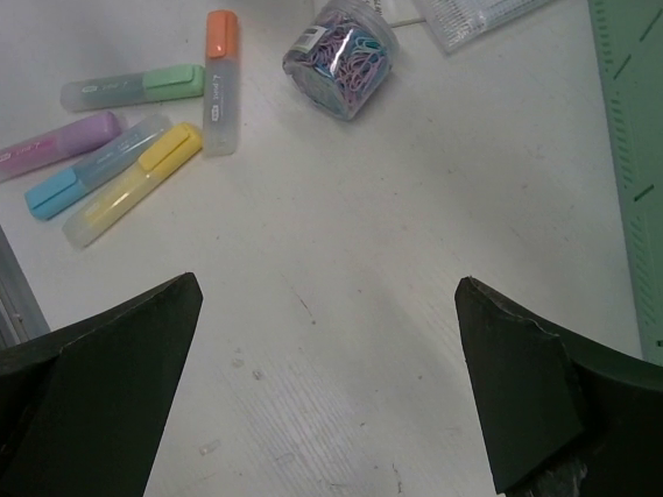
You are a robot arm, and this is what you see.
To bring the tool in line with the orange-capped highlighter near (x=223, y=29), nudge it left.
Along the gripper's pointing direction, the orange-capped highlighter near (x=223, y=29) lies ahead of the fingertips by 25 cm.
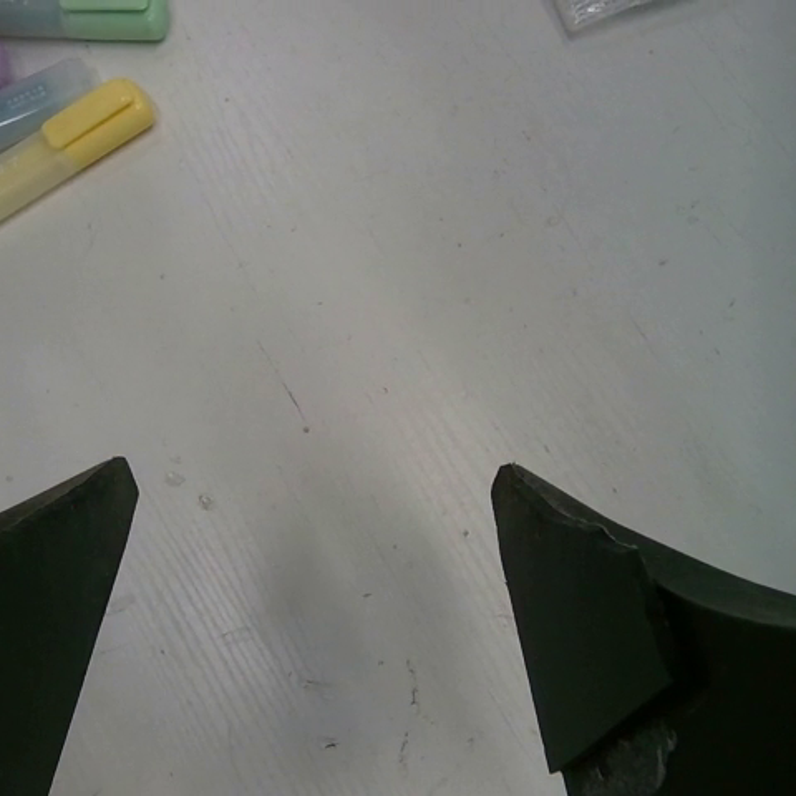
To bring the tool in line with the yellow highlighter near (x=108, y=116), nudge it left.
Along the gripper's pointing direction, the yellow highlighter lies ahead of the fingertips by 18 cm.
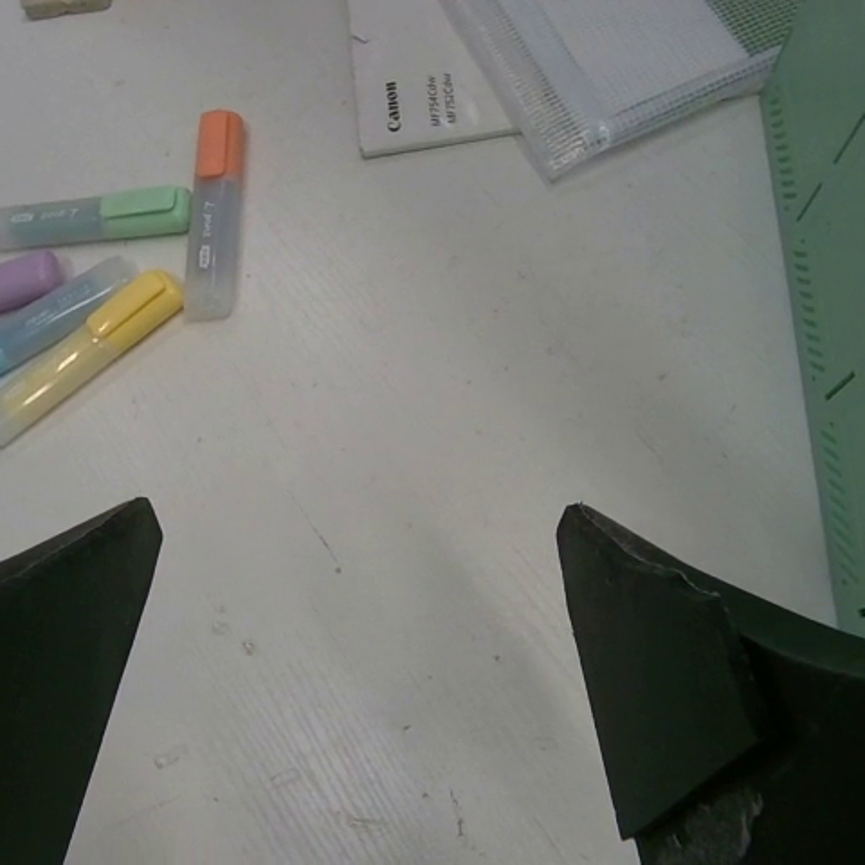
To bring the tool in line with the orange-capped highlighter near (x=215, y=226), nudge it left.
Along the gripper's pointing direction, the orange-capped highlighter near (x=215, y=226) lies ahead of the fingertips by 22 cm.
